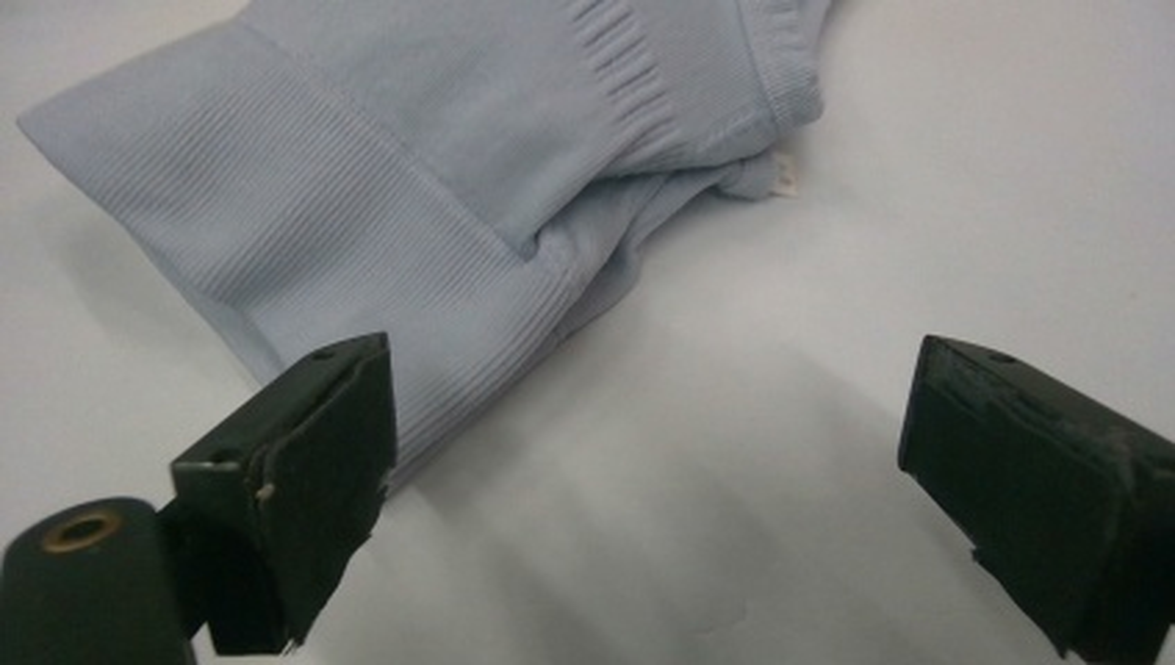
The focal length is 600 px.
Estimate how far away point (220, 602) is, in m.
0.064
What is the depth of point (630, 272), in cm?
16.0
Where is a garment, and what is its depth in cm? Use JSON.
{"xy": [403, 167], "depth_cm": 14.3}
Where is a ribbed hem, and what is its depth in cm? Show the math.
Position in the image: (780, 45)
Opposite edges: (759, 68), (813, 53)
Span in pixels = sqrt((813 - 759)**2 + (68 - 53)**2) = 56 px
True span ~ 1.4 cm
Depth = focal length * true span / span in pixels = 600 * 1.4 / 56 = 15.0 cm
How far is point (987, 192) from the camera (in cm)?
18.0
